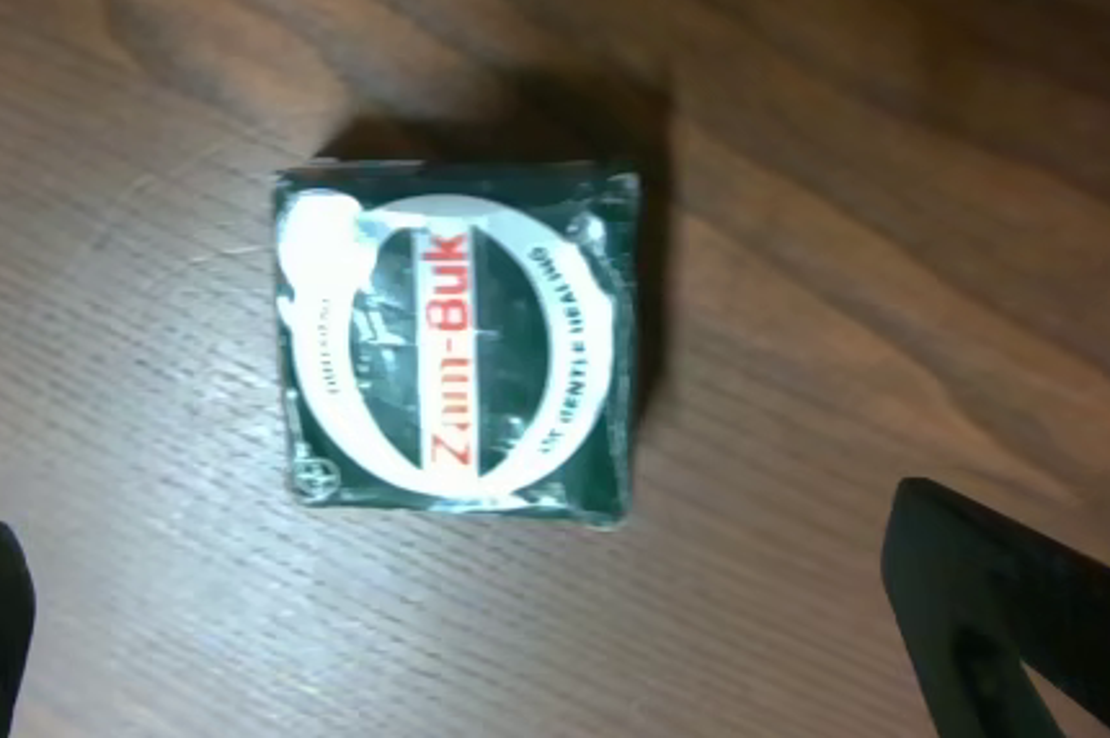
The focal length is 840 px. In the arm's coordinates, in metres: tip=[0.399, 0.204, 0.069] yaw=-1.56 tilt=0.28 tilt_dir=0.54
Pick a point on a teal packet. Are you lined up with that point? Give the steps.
Teal packet: pixel (455, 269)
Where the gripper would land: (480, 411)
Gap right in the image ≈ -0.005 m
Gap up in the image ≈ 0.026 m
Image right, in the arm's axes = (cos(yaw), sin(yaw)) = (cos(-1.56), sin(-1.56)) = (0.011, -1.000)
Image up, in the arm's axes = (-sin(yaw), cos(yaw)) = (1.000, 0.011)
Move = gap right · image right + gap up · image up = -0.005 · (0.011, -1.000) + 0.026 · (1.000, 0.011) = (0.026, 0.005) m
New position = tip + move = (0.399, 0.204) + (0.026, 0.005) = (0.425, 0.209) m
Distance to move = √(0.026² + 0.005²) = 0.026 m
Lined up (within 0.02 m)? 0.026 ≥ 0.02, so no
